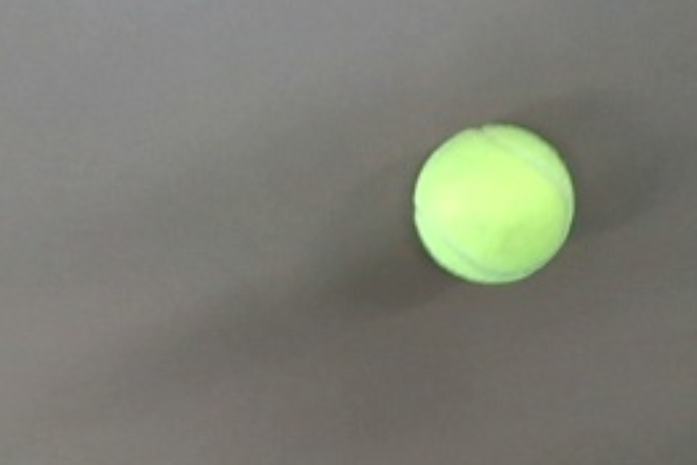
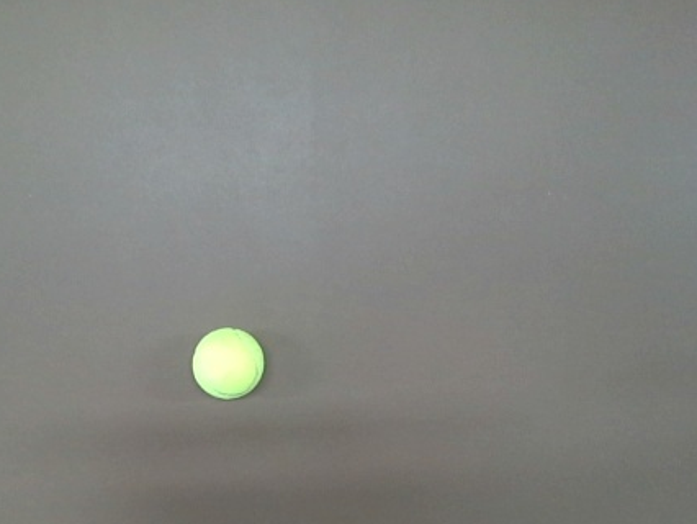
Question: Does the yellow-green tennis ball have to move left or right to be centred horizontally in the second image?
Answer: right

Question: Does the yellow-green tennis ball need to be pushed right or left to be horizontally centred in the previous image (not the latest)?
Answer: left

